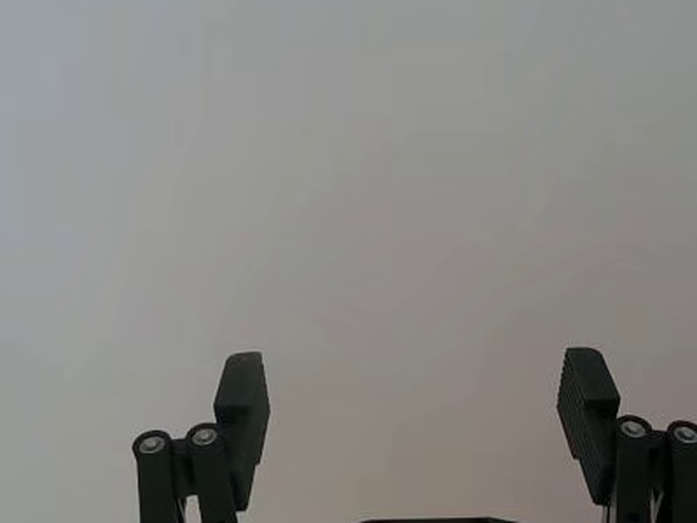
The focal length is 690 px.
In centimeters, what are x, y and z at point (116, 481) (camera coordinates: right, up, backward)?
(-13.5, -12.9, -40.0)

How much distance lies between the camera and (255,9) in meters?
0.380

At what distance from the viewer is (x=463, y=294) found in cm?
43.7

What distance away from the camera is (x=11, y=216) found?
375 mm

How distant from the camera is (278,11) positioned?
382 millimetres

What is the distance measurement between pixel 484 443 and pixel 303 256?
0.570 feet

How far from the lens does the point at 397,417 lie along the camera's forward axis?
432 millimetres

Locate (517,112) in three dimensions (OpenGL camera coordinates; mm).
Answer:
(103, 89, -417)

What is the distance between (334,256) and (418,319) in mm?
69

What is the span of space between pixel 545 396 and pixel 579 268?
0.291 ft

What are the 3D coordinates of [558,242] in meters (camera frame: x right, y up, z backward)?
(0.138, 0.012, -0.445)

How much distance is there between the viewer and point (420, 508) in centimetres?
43.7

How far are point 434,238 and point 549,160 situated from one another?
0.286 feet

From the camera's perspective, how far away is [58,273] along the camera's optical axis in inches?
15.08

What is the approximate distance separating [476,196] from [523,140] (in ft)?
0.146

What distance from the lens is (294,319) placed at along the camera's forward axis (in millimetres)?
415

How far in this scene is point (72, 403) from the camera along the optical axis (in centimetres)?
39.3

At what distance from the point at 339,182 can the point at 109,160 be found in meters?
0.125
